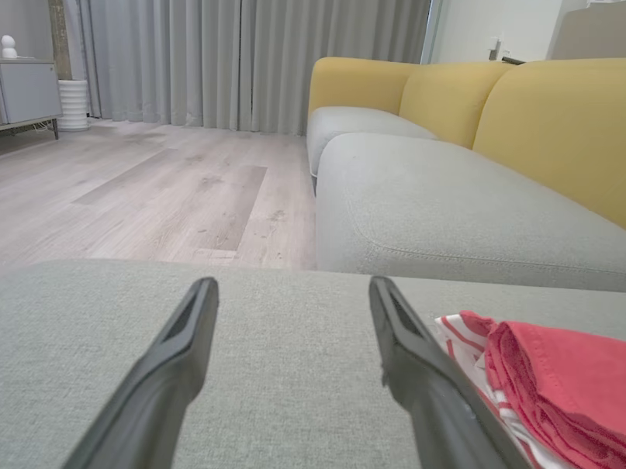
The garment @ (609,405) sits 0.6ft from the camera.
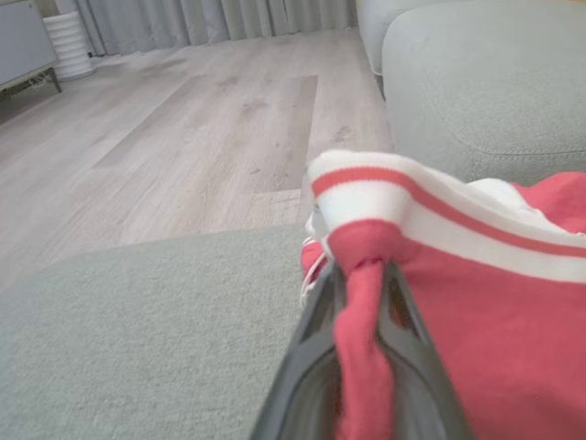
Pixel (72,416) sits 0.7ft from the camera.
